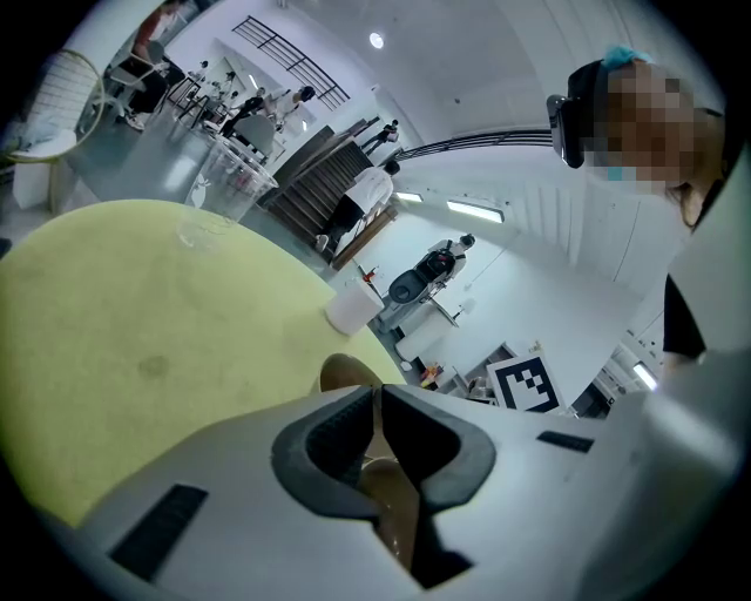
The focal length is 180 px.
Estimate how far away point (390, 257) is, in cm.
376.8
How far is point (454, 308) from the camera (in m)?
2.117
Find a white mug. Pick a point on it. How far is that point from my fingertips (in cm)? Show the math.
Where the fingertips would meet: at (386, 381), depth ≈ 11.0 cm
White mug: at (351, 311), depth ≈ 32.0 cm
Ahead = object depth − fingertip depth = 32.0 − 11.0 = 21.0 cm
Right of the fingertips ≈ -5.0 cm
Down from the fingertips ≈ -3.2 cm
Distance = √(ahead² + right² + down²) = √(21.0² + (-5.0)² + (-3.2)²) = 21.8 cm
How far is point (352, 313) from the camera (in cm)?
32.2
